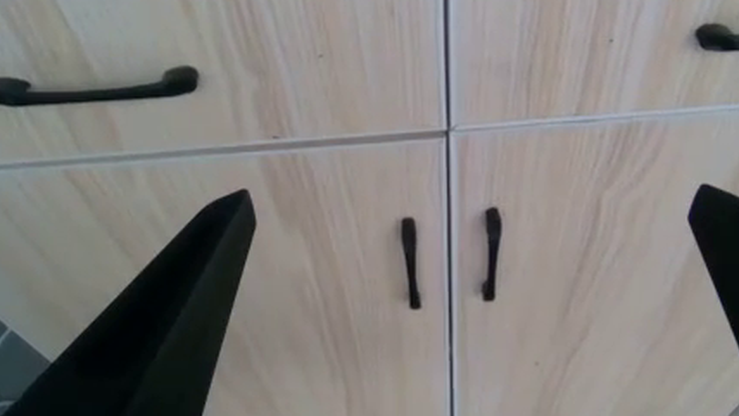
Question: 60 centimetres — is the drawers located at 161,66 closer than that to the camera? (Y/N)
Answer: Y

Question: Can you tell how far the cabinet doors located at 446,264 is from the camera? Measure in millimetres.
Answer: around 587 millimetres

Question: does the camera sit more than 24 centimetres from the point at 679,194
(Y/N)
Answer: Y

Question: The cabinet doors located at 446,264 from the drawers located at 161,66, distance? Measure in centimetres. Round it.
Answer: around 33 centimetres

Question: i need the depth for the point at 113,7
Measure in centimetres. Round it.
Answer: around 35 centimetres

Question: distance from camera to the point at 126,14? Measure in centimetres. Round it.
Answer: around 35 centimetres

